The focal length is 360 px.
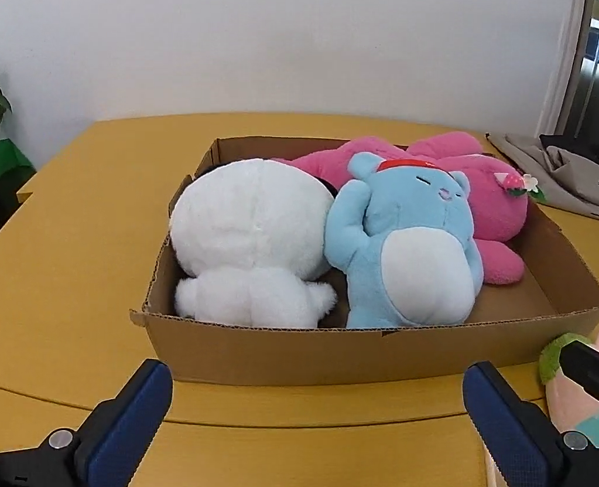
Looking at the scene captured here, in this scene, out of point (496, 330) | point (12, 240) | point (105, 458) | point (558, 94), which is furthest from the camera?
point (558, 94)

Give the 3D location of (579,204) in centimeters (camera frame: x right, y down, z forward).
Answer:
(58.1, -9.0, 58.2)

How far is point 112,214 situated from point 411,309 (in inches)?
17.60

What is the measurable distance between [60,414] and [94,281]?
17.6 cm

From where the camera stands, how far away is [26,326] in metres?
0.318

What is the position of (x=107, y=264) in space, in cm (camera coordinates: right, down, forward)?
(-24.3, 2.4, 40.8)

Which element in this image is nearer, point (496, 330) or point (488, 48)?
point (496, 330)

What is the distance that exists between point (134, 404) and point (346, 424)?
0.746 ft

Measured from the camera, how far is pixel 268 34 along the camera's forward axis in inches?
30.19

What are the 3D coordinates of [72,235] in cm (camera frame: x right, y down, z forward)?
(-33.2, -1.4, 45.2)

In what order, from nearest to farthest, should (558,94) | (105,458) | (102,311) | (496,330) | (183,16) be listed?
(105,458)
(496,330)
(102,311)
(183,16)
(558,94)

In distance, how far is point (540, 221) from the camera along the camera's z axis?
0.403 meters

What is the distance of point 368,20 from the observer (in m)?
0.746

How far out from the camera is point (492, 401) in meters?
0.085

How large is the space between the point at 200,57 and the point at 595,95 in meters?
1.144

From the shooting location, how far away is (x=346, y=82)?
33.39 inches

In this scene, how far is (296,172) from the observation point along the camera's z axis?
330 millimetres

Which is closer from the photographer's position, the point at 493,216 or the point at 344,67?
the point at 493,216

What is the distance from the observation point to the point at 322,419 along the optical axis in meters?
0.271

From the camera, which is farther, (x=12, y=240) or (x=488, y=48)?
(x=488, y=48)

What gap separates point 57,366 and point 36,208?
36.7 centimetres

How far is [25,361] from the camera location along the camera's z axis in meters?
0.283

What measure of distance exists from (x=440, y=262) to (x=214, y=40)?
779 millimetres
